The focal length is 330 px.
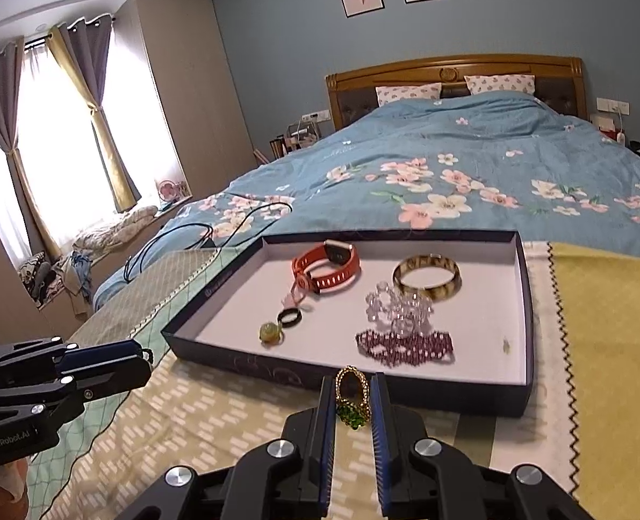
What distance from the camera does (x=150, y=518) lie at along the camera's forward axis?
49 mm

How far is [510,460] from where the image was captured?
0.129 meters

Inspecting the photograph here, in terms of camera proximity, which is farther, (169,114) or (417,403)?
(169,114)

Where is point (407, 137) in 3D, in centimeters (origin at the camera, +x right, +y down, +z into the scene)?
(31.5, -46.4, 114.9)

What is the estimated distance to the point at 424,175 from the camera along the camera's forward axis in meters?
0.752

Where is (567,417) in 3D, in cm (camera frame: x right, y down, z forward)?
(14.4, 8.7, 13.5)

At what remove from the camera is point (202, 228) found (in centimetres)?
93.7

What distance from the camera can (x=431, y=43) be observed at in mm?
1809

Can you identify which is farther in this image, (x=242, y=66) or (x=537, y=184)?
(x=242, y=66)

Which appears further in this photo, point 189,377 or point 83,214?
point 83,214

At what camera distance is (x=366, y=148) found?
1.061 metres

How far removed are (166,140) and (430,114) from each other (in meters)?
1.902

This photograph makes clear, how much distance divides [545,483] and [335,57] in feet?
8.772

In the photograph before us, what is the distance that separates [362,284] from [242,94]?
2.994 m

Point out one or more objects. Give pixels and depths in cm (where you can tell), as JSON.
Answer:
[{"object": "curtained window", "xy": [59, 137]}, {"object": "wooden headboard", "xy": [456, 73], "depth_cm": 177.2}]

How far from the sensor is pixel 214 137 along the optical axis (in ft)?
8.537

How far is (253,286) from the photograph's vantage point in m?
0.368

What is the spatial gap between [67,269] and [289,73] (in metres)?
2.181
